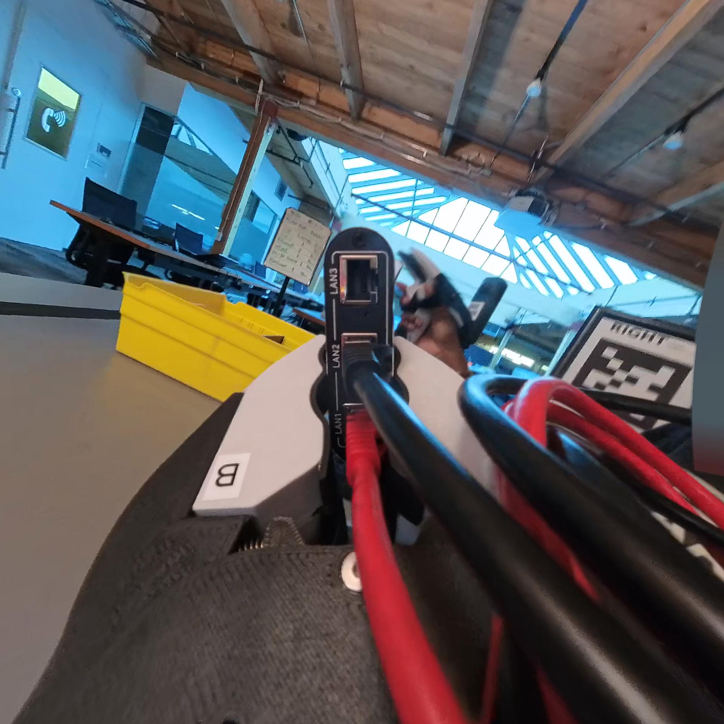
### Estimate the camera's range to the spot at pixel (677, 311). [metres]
4.372 metres

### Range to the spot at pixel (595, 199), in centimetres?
359.4 centimetres

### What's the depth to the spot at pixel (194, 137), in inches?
186.8 inches

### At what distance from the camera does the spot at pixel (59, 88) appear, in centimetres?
354.3 centimetres

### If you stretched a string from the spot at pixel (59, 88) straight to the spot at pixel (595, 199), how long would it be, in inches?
252.9 inches

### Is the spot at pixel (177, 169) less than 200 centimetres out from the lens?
No

